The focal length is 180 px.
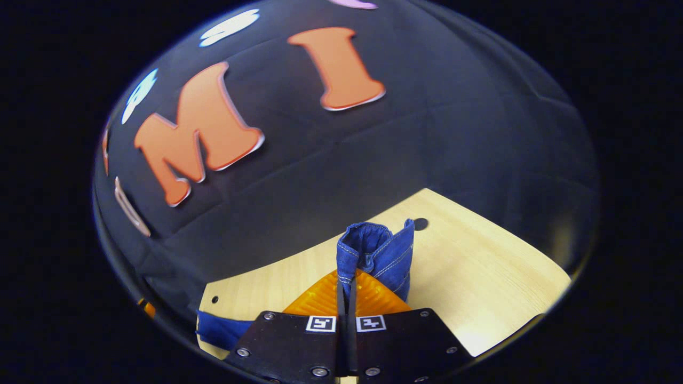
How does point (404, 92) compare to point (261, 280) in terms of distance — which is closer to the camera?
point (404, 92)

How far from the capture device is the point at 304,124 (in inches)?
14.22

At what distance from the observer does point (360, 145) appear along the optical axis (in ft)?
1.387

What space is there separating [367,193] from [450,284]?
0.356 metres

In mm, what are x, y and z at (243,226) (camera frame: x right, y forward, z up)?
(-300, 452, -104)

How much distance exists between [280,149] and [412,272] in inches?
16.85

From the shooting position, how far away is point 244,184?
39.1 centimetres

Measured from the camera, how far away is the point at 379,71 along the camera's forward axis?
33.0 cm

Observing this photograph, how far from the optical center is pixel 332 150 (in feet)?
1.350

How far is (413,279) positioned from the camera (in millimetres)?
280

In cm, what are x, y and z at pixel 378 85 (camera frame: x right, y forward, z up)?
(9.5, 35.2, 32.8)

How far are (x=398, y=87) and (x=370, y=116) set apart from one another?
0.138 meters

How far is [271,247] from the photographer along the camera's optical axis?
0.504 meters

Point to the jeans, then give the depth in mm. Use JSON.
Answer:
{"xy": [376, 256], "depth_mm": 134}

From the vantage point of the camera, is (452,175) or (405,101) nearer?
(405,101)

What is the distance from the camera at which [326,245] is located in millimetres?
516

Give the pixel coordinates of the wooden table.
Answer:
[480,277]

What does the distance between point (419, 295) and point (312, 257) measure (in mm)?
339

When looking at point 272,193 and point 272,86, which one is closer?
point 272,86
